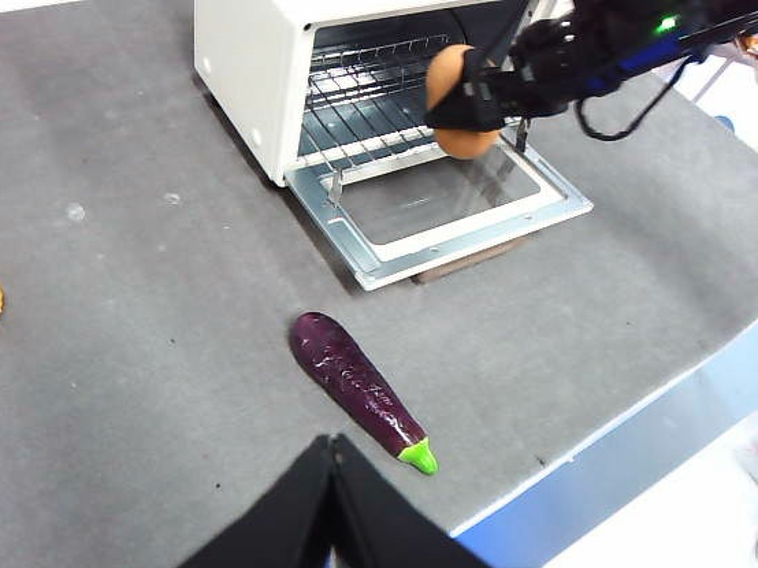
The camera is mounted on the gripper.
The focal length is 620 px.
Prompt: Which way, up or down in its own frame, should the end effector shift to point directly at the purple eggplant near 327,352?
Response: down

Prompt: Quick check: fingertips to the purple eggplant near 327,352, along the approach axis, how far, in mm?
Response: 363

